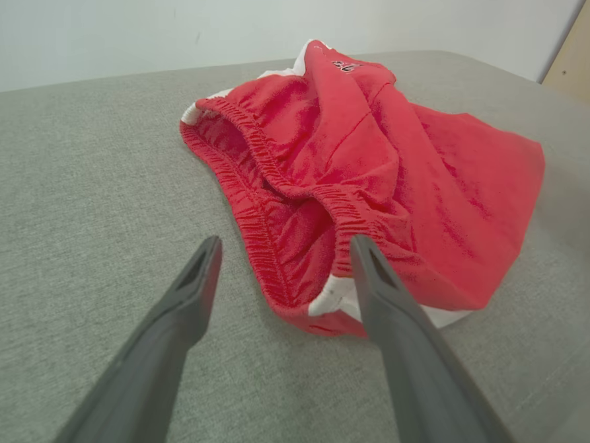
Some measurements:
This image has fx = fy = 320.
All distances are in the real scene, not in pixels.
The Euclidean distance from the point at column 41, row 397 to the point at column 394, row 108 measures 27.4 centimetres.
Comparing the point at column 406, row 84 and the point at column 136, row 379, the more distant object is the point at column 406, row 84.
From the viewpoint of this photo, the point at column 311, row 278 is 16.4 centimetres away.
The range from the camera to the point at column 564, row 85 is 105.3 centimetres.
